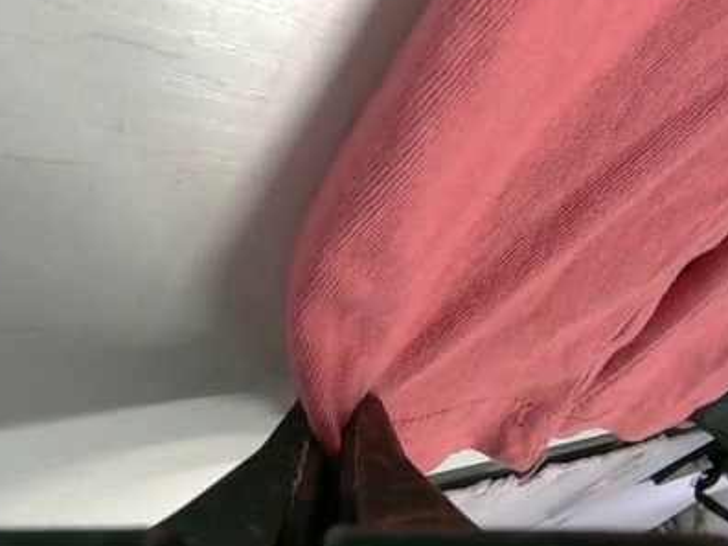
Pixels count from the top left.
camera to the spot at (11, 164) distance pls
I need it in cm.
About 8.3 centimetres

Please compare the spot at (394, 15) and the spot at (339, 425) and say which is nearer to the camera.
The spot at (394, 15)

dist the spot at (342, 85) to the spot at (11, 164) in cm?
About 4.1 centimetres

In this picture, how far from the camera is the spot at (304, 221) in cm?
About 11.1 centimetres

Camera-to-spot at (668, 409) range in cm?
About 24.0 centimetres

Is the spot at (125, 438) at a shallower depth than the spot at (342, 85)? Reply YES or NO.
NO

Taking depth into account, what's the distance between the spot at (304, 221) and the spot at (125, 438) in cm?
About 6.4 centimetres

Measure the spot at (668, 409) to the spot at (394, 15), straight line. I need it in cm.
About 19.5 centimetres

